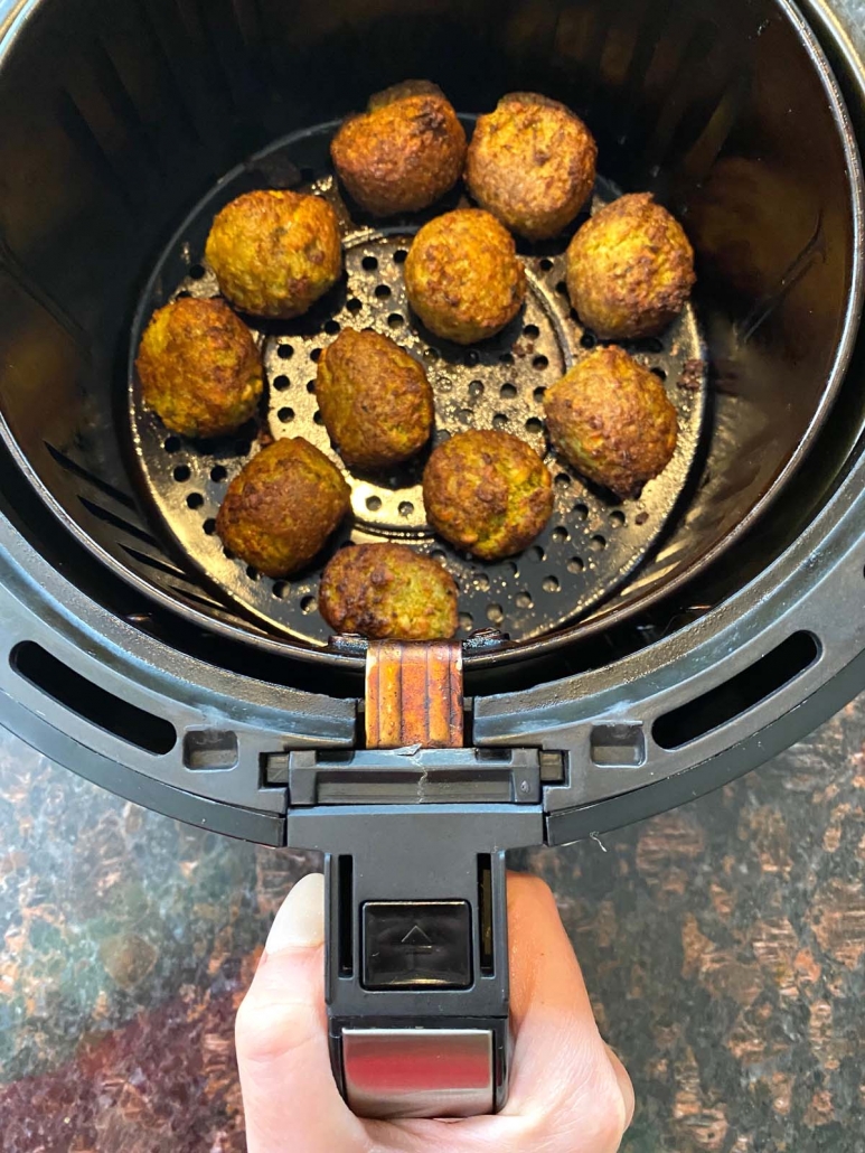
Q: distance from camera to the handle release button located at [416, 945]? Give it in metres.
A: ~0.246 metres.
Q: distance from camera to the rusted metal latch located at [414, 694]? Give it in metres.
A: ~0.265 metres.
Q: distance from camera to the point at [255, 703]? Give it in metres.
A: ~0.259 metres.
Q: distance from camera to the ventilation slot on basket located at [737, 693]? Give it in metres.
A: ~0.276 metres.
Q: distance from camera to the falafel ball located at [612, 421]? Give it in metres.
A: ~0.365 metres.
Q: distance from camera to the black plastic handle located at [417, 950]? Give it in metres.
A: ~0.246 metres.
